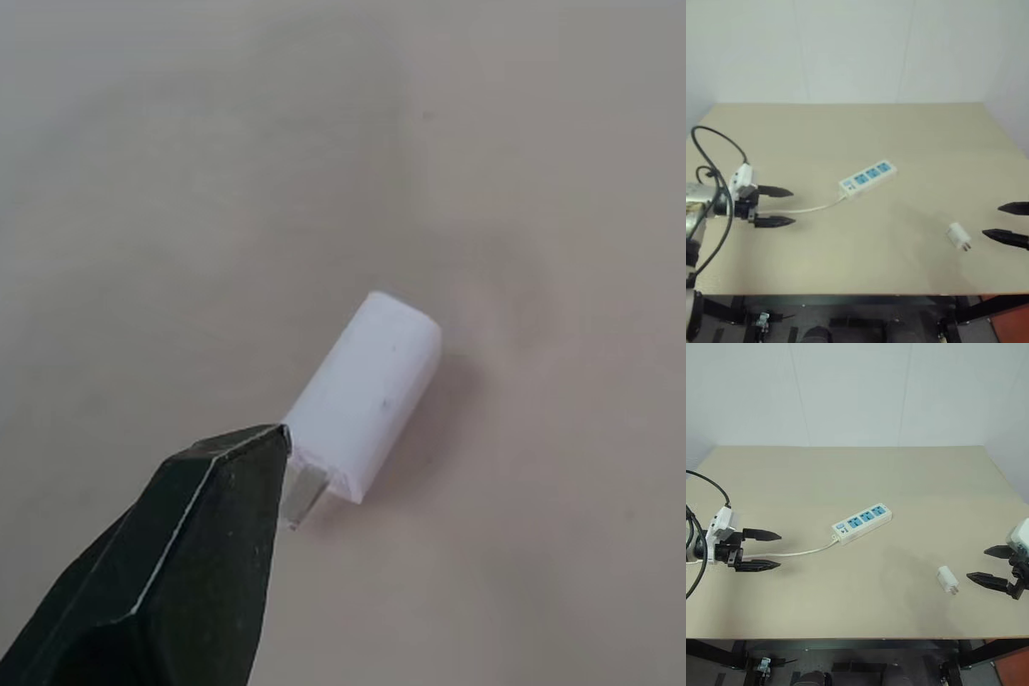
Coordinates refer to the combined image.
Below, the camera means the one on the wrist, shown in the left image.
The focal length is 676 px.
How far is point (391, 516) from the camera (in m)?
0.18
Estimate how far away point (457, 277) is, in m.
0.22
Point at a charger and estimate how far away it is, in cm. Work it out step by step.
Location: (362, 396)
Edges: (305, 390), (392, 442)
Span in pixels = sqrt((392 - 305)^2 + (442 - 390)^2) = 101 px
Physical span: about 2.6 cm
Depth = focal length * physical span / span in pixels = 676 * 2.6 / 101 = 17.4 cm
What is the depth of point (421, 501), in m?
0.18
